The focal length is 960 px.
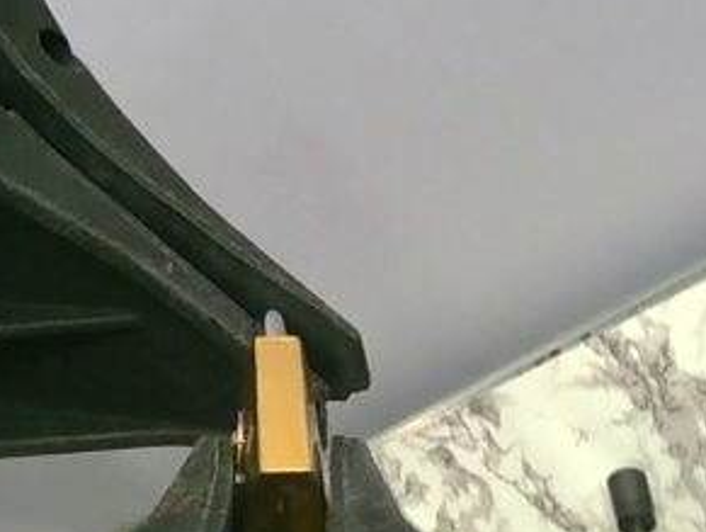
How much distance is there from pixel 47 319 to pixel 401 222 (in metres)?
0.595

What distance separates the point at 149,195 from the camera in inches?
6.43

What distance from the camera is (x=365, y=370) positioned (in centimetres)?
17.0

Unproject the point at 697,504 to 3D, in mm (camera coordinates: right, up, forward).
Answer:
(239, -165, 654)

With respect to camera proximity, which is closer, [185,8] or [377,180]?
[185,8]

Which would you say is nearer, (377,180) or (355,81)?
(355,81)

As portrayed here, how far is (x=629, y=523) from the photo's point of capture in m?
0.633

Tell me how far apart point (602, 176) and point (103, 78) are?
0.416 m

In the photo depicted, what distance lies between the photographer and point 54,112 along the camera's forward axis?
6.43 inches

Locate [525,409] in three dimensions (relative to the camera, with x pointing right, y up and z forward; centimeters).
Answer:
(13.9, -11.6, 76.9)

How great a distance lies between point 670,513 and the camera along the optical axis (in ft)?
2.143

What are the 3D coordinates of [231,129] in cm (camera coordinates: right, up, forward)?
(-8.3, 9.2, 65.7)

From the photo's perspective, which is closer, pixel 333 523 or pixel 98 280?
pixel 333 523

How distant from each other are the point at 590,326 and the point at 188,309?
0.736 m

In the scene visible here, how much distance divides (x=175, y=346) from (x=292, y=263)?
1.860ft

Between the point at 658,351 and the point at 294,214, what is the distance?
31.7cm

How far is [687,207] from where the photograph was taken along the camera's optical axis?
2.814 feet

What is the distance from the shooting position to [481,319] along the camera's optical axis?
0.825m

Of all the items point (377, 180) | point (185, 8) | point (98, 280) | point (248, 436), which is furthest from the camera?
point (377, 180)

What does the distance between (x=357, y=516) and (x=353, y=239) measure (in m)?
0.632

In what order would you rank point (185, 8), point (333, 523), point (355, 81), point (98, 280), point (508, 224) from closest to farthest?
point (333, 523)
point (98, 280)
point (185, 8)
point (355, 81)
point (508, 224)

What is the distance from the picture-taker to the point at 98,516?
784 mm

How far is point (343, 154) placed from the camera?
0.699 meters
